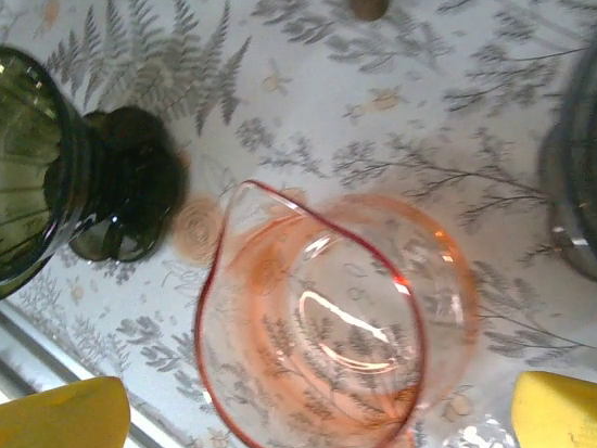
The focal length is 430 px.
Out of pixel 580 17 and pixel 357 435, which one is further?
pixel 357 435

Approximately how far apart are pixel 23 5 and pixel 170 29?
13.3 centimetres

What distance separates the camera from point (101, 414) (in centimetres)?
8.4

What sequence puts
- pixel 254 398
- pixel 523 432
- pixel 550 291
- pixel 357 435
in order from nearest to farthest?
pixel 523 432 → pixel 550 291 → pixel 357 435 → pixel 254 398

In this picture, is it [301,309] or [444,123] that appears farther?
[301,309]

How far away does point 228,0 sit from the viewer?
0.242m

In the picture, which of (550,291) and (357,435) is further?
(357,435)

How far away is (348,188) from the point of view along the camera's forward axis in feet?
0.693

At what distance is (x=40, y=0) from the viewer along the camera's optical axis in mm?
301

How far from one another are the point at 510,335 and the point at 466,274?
0.105 feet

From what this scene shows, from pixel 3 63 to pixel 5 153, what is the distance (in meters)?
0.057

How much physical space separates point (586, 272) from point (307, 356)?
13.3cm

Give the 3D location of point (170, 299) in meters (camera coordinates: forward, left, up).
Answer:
(0.249, 0.074, -0.044)

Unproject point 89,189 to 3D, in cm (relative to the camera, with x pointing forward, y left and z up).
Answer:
(18.8, 9.1, 1.5)

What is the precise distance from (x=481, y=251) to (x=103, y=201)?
0.183 meters

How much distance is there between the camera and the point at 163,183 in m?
0.245

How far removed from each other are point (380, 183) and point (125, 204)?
0.147m

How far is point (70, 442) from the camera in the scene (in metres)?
0.074

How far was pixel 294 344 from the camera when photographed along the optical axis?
21.9 centimetres

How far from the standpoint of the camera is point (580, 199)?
0.340ft

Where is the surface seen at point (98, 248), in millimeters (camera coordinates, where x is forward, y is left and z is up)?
(255, 119, -15)

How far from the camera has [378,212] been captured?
0.205m

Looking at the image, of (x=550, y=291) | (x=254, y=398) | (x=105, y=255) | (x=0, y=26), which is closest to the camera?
(x=550, y=291)
